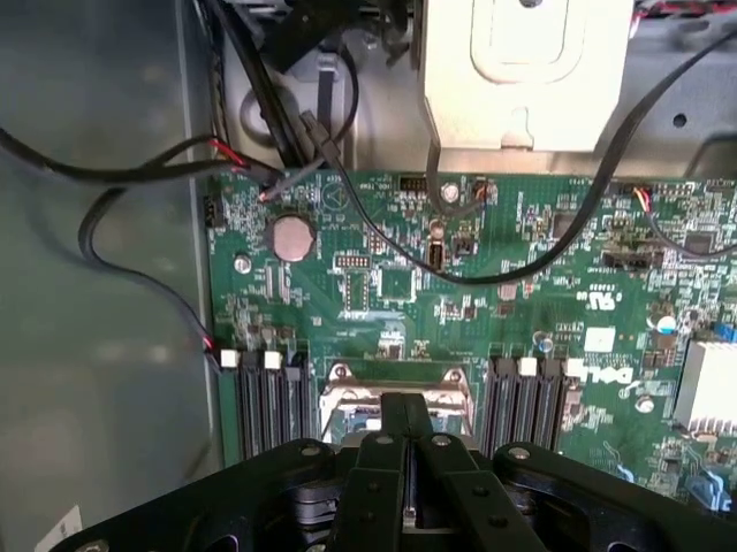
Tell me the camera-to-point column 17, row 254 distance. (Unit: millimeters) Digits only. 109
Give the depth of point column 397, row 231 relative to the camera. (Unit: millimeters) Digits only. 207
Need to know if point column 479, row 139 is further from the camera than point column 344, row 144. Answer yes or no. no
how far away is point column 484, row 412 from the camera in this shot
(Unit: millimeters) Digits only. 225
